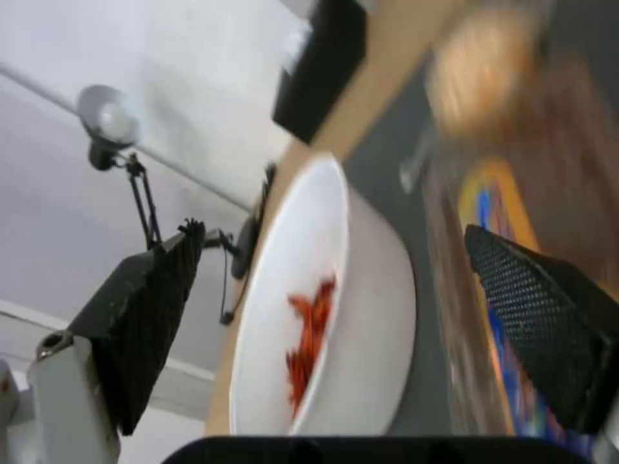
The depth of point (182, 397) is 104.8 centimeters.
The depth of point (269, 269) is 41.3 centimeters.
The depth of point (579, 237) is 18.0 centimeters.
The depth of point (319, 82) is 58.9 centimeters.
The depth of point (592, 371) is 6.9 centimeters.
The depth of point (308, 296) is 41.6 centimeters.
